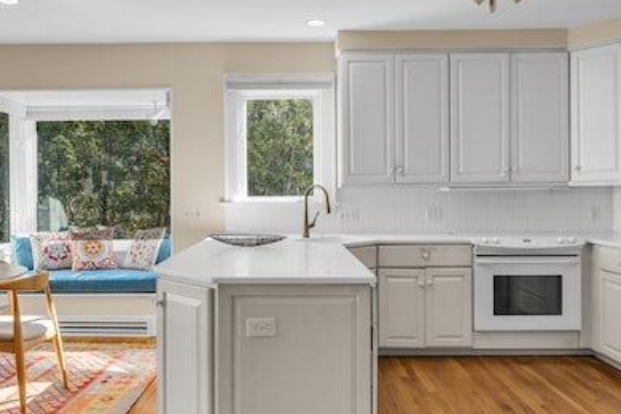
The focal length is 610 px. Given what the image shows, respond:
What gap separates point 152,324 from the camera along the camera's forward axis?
15.8 feet

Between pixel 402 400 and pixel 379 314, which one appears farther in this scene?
pixel 379 314

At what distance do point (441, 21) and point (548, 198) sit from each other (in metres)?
1.68

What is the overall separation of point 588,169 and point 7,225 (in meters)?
4.96

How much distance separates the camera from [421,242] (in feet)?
14.2

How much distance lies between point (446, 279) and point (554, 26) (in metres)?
2.07

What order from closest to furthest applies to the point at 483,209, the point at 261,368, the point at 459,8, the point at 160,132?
the point at 261,368 < the point at 459,8 < the point at 483,209 < the point at 160,132

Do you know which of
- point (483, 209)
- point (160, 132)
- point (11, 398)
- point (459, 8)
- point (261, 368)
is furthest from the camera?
point (160, 132)

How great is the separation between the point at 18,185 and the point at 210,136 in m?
2.19

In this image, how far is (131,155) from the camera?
19.4ft

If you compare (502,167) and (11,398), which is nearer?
(11,398)

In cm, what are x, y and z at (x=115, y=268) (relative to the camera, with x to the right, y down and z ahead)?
(-172, 54, 528)

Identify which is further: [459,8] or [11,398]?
[459,8]

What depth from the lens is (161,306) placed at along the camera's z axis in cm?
258

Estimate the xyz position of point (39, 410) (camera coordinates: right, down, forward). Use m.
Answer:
(-1.46, 1.09, 3.23)

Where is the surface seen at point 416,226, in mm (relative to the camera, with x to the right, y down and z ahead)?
(856, 161, 4972)

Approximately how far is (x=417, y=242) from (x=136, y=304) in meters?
2.29

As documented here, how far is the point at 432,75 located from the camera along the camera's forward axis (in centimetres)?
464

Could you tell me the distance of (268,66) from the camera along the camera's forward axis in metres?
4.94

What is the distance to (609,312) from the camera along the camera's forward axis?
406 centimetres

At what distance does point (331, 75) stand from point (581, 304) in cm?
253

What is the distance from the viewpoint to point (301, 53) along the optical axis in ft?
16.2

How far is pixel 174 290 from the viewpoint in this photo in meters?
2.51
